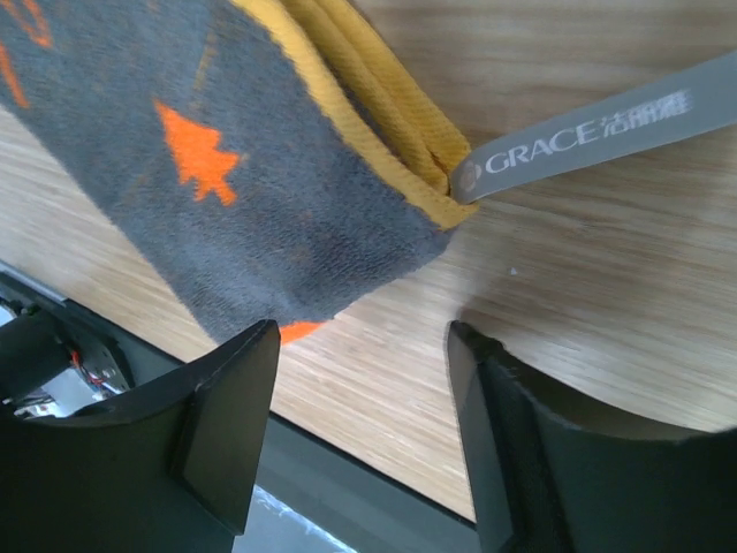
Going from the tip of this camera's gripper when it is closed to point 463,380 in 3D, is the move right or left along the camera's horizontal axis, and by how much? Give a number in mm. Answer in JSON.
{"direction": "right", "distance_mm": 30}

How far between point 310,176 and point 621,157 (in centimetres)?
7.7

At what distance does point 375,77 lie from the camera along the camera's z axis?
11.0 centimetres

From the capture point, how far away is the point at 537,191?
0.360ft

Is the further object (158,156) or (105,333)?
(105,333)

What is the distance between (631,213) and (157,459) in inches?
4.12

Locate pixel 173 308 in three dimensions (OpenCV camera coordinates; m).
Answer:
(-0.118, 0.019, 0.270)

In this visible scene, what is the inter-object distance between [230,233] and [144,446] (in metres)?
0.101

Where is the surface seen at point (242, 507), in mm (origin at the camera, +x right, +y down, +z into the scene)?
(-31, 56, 109)

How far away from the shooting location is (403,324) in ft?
0.536

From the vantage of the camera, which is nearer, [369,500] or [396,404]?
[396,404]

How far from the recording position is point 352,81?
0.359 feet

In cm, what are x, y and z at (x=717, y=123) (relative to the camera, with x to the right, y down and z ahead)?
(6.3, -2.7, 8.0)

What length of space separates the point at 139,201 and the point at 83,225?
139mm

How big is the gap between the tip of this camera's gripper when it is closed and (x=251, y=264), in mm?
44

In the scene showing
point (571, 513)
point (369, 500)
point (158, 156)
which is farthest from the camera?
point (369, 500)

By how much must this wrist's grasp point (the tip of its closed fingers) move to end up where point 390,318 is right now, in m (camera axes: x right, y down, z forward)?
(0.010, -0.002, 0.016)

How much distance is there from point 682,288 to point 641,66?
0.166 ft

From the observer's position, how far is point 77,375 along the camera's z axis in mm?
425

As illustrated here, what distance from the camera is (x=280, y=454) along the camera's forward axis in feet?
0.967

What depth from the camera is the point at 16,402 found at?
0.373 m

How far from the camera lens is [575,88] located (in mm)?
94

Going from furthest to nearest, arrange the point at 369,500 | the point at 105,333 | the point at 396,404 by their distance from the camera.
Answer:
the point at 105,333, the point at 369,500, the point at 396,404

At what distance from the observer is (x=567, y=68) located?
0.092 metres

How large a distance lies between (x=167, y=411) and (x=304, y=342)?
135 millimetres

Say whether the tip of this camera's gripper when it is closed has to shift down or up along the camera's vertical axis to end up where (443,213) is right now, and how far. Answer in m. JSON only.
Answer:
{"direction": "up", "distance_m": 0.033}
